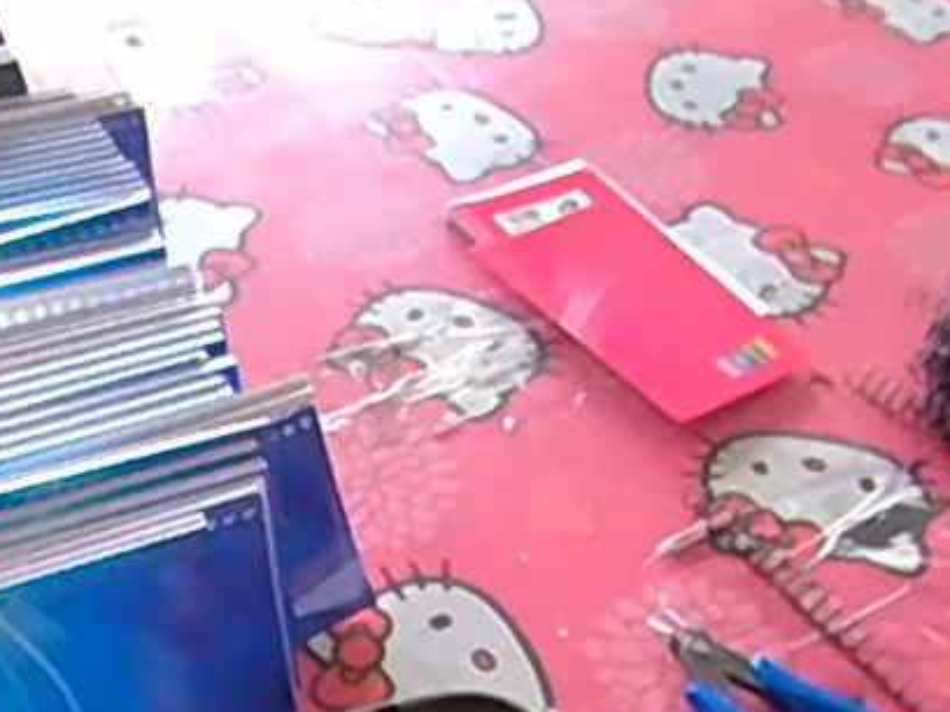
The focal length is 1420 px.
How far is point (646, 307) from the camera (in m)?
0.63
